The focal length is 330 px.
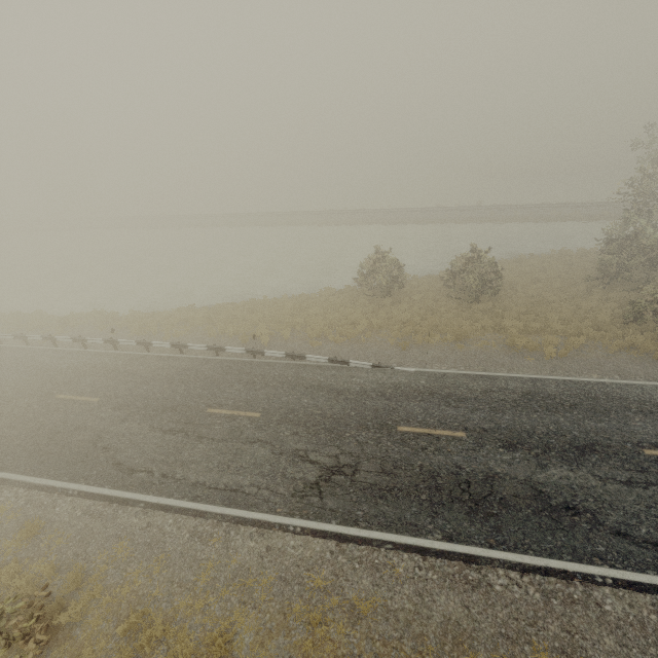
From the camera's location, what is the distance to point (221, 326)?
61.4 feet

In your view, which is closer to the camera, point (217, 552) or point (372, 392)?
point (217, 552)

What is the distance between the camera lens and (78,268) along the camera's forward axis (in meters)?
33.9

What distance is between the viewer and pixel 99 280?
30375mm

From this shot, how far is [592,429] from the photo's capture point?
11.0m

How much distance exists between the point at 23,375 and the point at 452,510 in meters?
19.9

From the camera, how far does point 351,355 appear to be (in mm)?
16094

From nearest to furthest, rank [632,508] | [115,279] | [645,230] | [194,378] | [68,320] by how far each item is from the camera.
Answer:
1. [632,508]
2. [194,378]
3. [645,230]
4. [68,320]
5. [115,279]

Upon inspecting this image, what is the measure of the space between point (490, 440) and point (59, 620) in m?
12.2

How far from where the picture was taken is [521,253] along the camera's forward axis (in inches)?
994

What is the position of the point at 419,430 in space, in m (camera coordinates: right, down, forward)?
(3.16, 3.52, 11.42)

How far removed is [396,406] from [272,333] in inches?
333

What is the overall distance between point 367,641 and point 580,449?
829 cm

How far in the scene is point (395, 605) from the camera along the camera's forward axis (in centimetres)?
752

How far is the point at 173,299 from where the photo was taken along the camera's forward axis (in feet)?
81.0

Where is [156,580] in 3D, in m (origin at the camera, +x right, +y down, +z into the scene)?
(-4.34, 6.34, 8.30)

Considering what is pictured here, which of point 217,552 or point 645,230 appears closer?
point 217,552

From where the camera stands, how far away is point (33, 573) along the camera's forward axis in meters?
8.59

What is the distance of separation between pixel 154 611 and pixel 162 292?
900 inches

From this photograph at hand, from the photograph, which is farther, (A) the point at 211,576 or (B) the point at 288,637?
(A) the point at 211,576

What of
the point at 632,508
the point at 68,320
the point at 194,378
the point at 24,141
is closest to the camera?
the point at 632,508

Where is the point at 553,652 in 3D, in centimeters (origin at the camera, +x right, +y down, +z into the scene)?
(455, 655, 667)

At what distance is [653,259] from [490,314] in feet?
33.1
